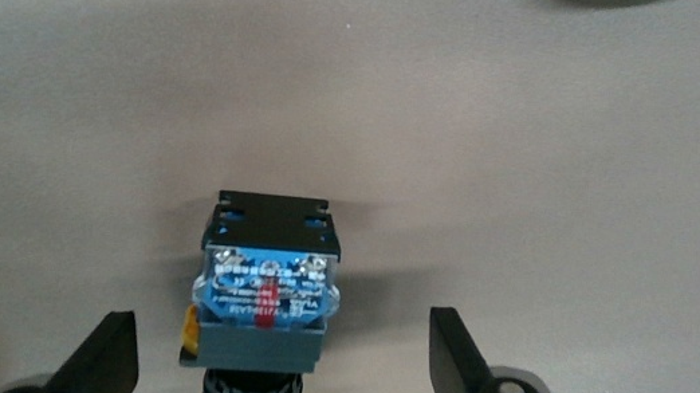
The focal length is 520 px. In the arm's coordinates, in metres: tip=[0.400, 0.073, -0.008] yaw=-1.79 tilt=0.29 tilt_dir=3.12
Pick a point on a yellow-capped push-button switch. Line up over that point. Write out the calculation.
Yellow-capped push-button switch: pixel (264, 298)
Spot straight below the gripper: (285, 323)
Error right in the image ~ -0.004 m
Error up in the image ~ 0.030 m
Image right, in the arm's axes = (cos(yaw), sin(yaw)) = (cos(-1.79), sin(-1.79)) = (-0.217, -0.976)
Image up, in the arm's axes = (-sin(yaw), cos(yaw)) = (0.976, -0.217)
Move = error right * image right + error up * image up = -0.004 * (-0.217, -0.976) + 0.030 * (0.976, -0.217) = (0.030, -0.003) m
New position = tip + move = (0.400, 0.073) + (0.030, -0.003) = (0.430, 0.070) m
Distance to move = sqrt(0.030**2 + (-0.003)**2) = 0.030 m
Lined up already (within 0.02 m)? 0.030 >= 0.02, so no
